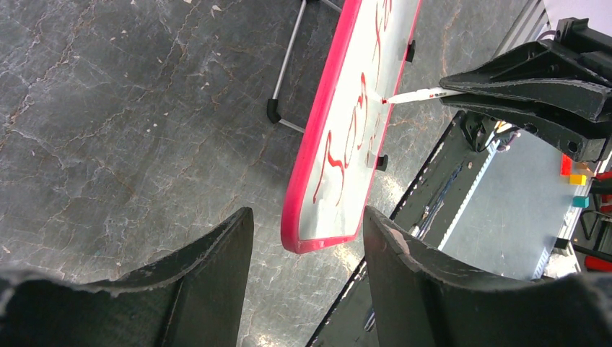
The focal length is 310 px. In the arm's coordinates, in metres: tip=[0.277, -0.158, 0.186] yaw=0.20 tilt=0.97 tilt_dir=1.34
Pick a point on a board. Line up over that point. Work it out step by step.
Board: at (313, 220)
Going straight down, the gripper lands at: (306, 213)
Error right in the picture ≈ 0.001 m
Error up in the picture ≈ -0.002 m
Picture right, in the arm's axes = (cos(yaw), sin(yaw)) = (cos(0.20), sin(0.20)) = (0.980, 0.199)
Picture up, in the arm's axes = (-sin(yaw), cos(yaw)) = (-0.199, 0.980)
Move = error right × picture right + error up × picture up = 0.001 × (0.980, 0.199) + (-0.002) × (-0.199, 0.980) = (0.001, -0.002) m
Target = tip + move = (0.277, -0.158) + (0.001, -0.002) = (0.278, -0.160) m
Distance to move = √(0.001² + (-0.002)²) = 0.002 m
Lined up to begin with (within 0.02 m)? 0.002 < 0.02, so yes
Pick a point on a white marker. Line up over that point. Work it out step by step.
White marker: at (423, 94)
Going straight down, the gripper lands at: (306, 213)
Error right in the picture ≈ 0.163 m
Error up in the picture ≈ 0.086 m
Picture right, in the arm's axes = (cos(yaw), sin(yaw)) = (cos(0.20), sin(0.20)) = (0.980, 0.199)
Picture up, in the arm's axes = (-sin(yaw), cos(yaw)) = (-0.199, 0.980)
Move = error right × picture right + error up × picture up = 0.163 × (0.980, 0.199) + 0.086 × (-0.199, 0.980) = (0.143, 0.117) m
Target = tip + move = (0.277, -0.158) + (0.143, 0.117) = (0.420, -0.041) m
Distance to move = √(0.143² + 0.117²) = 0.185 m
Lined up to begin with (within 0.02 m)? 0.185 ≥ 0.02, so no
